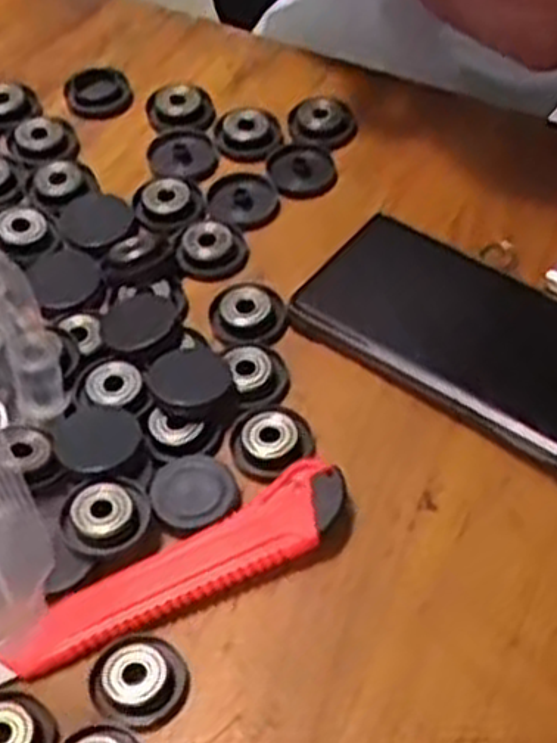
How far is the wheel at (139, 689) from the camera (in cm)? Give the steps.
Edges: (88, 683), (189, 683)
Real size ~ 3.6 cm
Apparent size = 189 - 88 = 101 px
Focal length ~ 1080 px
Depth = focal length * real size / apparent size = 1080 * 3.6 / 101 = 38.5 cm
